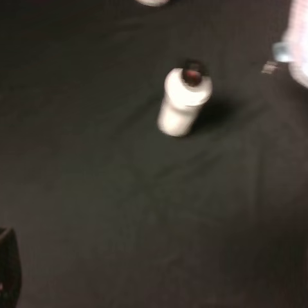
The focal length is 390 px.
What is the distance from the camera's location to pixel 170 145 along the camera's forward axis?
0.499 meters

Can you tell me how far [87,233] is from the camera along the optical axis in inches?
18.45

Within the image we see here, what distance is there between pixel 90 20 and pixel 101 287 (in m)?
0.345

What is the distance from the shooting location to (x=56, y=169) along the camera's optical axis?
483 millimetres

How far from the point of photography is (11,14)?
0.524m

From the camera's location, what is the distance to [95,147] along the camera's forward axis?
49.2cm

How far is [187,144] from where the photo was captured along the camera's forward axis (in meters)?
0.501

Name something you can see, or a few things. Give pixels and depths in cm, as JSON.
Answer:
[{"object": "bottle", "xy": [184, 98], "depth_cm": 39.5}]

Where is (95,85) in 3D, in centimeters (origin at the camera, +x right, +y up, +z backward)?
(-7.6, 9.0, -50.9)

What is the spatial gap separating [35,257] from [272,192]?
298 mm

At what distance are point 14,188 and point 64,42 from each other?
0.202 meters

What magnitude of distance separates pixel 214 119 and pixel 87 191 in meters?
0.187

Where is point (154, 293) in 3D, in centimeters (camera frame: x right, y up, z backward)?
(0.0, -16.2, -45.8)

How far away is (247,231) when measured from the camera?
0.480 m

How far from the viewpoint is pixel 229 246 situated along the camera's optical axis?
47.5 cm
